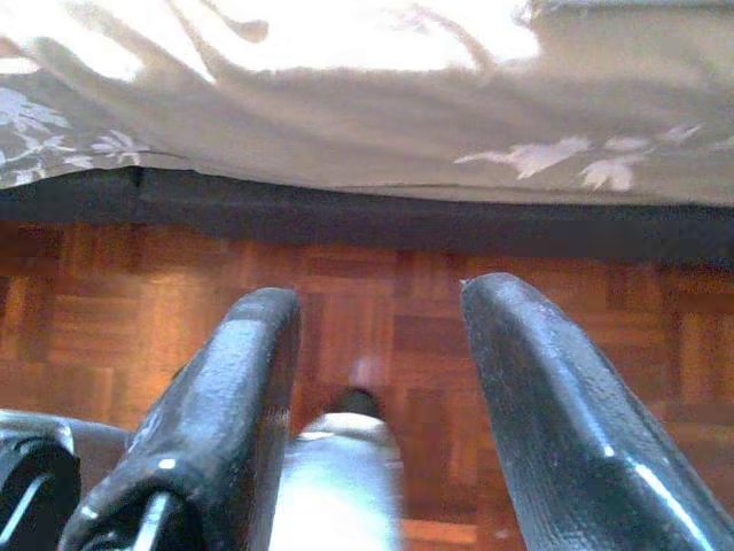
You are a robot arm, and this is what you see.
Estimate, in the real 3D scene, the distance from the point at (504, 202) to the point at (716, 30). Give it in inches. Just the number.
8.7

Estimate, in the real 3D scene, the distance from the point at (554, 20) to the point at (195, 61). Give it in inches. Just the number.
8.9

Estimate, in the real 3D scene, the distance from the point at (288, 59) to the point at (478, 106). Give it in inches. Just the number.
5.3

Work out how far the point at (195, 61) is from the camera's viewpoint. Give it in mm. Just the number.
295

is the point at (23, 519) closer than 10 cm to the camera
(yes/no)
No

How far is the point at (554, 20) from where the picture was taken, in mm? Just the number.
274

